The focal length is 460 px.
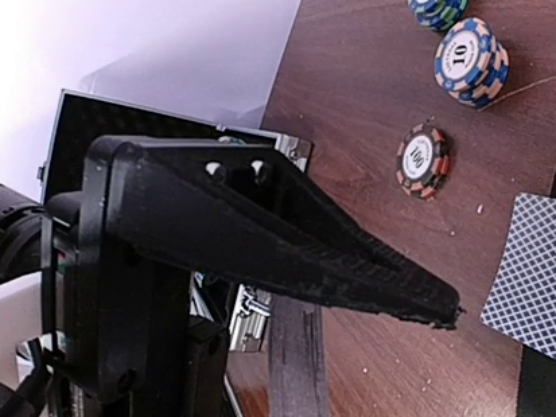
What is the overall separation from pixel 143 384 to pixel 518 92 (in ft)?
0.68

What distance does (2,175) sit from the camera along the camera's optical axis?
515 millimetres

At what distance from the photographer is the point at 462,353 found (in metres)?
0.20

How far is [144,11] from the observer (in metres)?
0.51

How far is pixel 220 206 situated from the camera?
9.2 cm

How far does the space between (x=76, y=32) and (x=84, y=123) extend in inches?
4.50

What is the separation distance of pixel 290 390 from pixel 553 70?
18.7 cm

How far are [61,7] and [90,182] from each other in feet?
1.63

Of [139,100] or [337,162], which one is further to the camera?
[139,100]

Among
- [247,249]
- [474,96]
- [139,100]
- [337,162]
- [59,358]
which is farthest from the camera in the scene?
[139,100]

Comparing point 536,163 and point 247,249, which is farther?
point 536,163

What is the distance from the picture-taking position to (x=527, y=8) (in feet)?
0.65

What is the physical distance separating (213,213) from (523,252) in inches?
5.94

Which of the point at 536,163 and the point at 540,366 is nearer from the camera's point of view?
the point at 540,366

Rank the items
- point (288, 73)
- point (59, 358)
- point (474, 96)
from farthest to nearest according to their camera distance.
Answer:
point (288, 73) → point (474, 96) → point (59, 358)

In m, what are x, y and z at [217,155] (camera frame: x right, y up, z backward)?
(-0.016, 0.014, -0.117)

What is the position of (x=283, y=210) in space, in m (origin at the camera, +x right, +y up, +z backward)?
(0.002, -0.001, -0.131)

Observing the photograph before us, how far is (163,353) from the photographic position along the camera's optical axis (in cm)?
13.3

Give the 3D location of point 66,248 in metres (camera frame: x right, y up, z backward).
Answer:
(-0.054, -0.010, -0.109)

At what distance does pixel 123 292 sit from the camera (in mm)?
109

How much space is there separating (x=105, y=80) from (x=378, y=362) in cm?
45.7

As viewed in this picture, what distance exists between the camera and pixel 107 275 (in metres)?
0.10

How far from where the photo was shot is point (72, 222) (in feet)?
0.36
